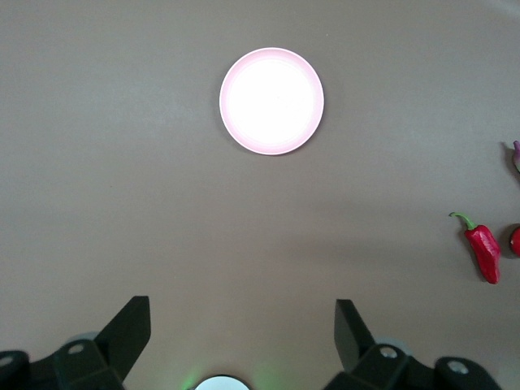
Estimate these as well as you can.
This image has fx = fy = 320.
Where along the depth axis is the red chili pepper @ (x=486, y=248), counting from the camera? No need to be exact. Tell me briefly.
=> Roughly 63 centimeters from the viewpoint.
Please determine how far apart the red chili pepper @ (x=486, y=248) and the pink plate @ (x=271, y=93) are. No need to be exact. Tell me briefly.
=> About 53 centimeters.
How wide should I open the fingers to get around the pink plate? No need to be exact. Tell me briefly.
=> Close to 20 centimeters.
